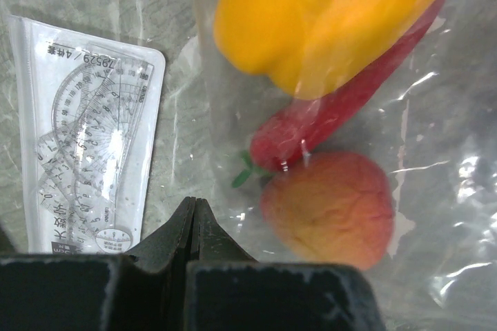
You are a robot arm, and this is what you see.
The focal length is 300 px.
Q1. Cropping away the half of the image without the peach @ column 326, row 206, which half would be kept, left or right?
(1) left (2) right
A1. 2

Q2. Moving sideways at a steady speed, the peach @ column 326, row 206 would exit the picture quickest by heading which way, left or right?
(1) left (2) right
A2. 2

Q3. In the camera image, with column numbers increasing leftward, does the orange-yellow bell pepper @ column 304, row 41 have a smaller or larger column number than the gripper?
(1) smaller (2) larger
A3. 1

